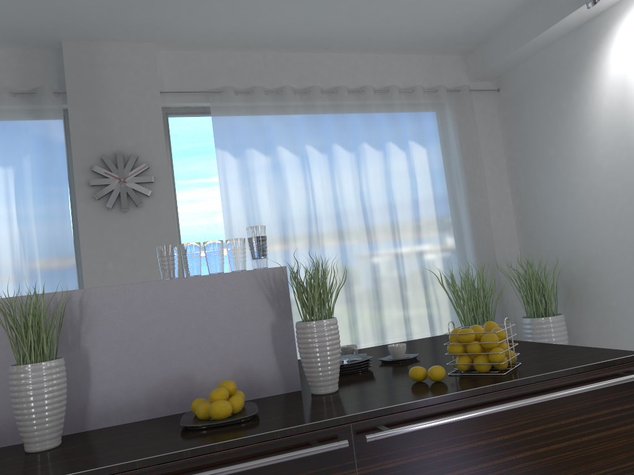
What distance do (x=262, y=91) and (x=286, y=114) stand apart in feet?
1.02

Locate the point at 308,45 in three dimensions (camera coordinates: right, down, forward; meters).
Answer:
(-0.08, -1.85, 5.28)

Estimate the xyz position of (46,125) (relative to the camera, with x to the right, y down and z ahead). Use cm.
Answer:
(-222, -92, 451)

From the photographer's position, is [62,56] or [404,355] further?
[62,56]

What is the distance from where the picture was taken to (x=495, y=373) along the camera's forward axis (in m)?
1.79

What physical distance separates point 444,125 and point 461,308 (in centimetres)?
193

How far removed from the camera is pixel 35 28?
4.35 meters

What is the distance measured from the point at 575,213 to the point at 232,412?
14.7 feet

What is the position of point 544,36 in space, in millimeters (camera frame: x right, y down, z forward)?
(2076, -1839, 5010)

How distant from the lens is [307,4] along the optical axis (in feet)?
14.8

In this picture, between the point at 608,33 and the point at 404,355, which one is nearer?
the point at 404,355

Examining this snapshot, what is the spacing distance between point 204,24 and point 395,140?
2136 mm

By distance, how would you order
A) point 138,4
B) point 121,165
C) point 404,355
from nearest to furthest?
point 404,355, point 138,4, point 121,165

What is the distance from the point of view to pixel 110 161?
4.55 meters

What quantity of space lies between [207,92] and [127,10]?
3.23 feet

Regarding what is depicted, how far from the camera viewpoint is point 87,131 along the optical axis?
4.57m

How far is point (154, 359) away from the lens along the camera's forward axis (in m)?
1.82

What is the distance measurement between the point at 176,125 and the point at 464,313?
3.18 m

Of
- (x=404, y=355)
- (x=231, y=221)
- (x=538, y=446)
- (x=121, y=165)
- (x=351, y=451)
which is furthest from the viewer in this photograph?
(x=231, y=221)

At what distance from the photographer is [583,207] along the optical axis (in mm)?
5058

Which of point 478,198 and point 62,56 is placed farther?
point 478,198

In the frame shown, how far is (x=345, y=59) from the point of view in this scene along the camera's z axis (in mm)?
5565

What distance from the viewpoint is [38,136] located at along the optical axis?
4516 millimetres
